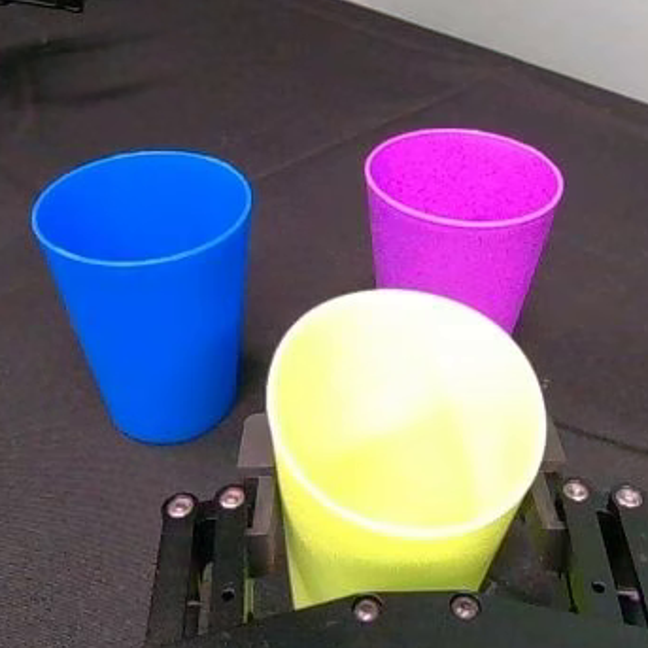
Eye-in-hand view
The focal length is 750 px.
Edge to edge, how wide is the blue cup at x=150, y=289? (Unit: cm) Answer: 5
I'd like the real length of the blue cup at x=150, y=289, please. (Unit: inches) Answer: 4
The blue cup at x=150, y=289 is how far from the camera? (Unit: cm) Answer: 20
